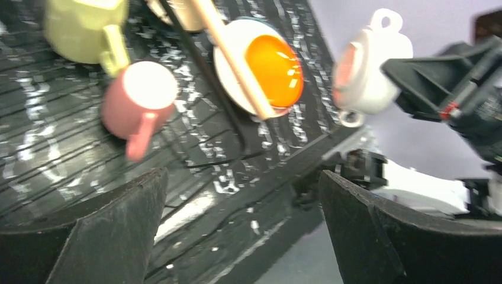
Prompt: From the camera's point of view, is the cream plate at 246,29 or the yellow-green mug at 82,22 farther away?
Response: The cream plate is the farther one.

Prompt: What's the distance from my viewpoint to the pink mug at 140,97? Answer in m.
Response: It's roughly 0.277 meters from the lens.

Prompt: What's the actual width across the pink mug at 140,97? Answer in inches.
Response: Approximately 2.9 inches.

